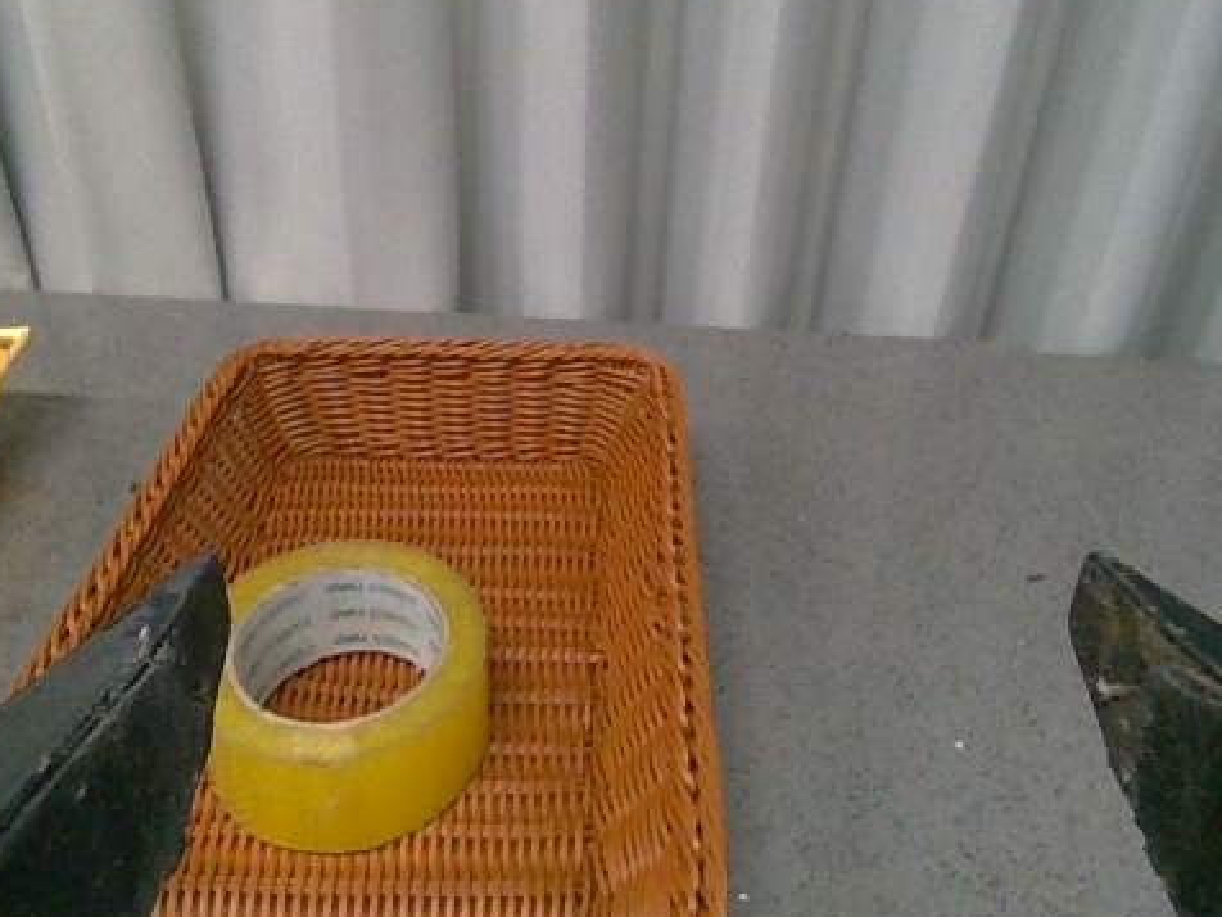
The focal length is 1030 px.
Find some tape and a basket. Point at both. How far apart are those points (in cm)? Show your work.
Tape: pixel (337, 782), depth ≈ 33.8 cm
Basket: pixel (440, 358), depth ≈ 55.5 cm
Difference in the image plane ≈ 13.9 cm
Depth difference = 55.5 − 33.8 = 21.7 cm
Total distance = √(difference in the image plane² + depth difference²) = √(13.9² + 21.7²) = 25.8 cm
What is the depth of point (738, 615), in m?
0.479
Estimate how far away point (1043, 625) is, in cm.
47.7
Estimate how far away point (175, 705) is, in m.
0.086
